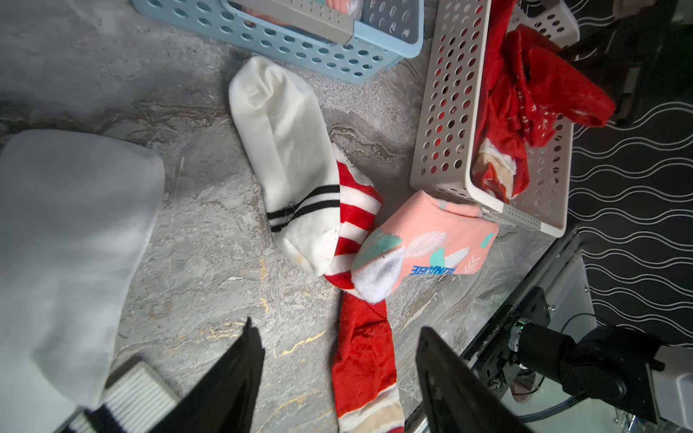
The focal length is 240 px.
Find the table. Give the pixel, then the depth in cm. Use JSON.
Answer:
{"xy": [210, 263], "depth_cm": 19.5}

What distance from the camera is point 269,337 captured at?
214 millimetres

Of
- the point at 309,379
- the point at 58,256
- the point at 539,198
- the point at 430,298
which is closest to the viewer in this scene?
the point at 58,256

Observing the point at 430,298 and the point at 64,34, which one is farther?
the point at 430,298

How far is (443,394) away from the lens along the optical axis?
7.4 centimetres

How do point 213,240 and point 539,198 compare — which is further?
point 539,198

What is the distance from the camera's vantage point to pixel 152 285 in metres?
0.177

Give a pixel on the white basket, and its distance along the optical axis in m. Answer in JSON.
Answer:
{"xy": [446, 112], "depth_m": 0.263}

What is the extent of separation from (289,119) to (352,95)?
0.300ft

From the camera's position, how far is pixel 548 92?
10.50 inches

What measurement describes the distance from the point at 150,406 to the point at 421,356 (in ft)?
0.631

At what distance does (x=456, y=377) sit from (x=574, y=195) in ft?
2.090

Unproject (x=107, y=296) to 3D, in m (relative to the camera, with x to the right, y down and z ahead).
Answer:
(-0.159, 0.058, 0.165)

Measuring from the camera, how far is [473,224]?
0.863ft

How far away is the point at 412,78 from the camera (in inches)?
11.96

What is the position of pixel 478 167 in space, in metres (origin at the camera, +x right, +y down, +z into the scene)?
(0.152, -0.040, 0.270)

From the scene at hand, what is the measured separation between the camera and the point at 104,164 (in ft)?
0.524

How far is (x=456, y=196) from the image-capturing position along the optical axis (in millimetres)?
247

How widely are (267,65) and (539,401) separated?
534 mm
